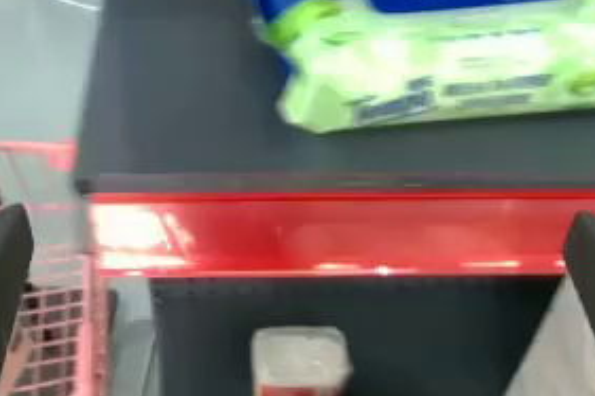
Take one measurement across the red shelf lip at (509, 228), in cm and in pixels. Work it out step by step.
Actual span ≈ 4.0 cm
Endpoints: (509, 190), (509, 273)
Span in the image = 273 - 190 = 83 px
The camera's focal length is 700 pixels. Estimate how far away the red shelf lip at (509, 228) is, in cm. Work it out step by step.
Depth = focal length * actual span / span in the image = 700 * 4.0 / 83 = 33.7 cm
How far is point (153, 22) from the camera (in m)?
0.415
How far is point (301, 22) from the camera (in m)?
0.342
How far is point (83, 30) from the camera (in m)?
2.085
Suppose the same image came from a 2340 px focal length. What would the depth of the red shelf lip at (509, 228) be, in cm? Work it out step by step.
Depth = focal length * actual span / span in the image = 2340 * 4.0 / 83 = 112.8 cm
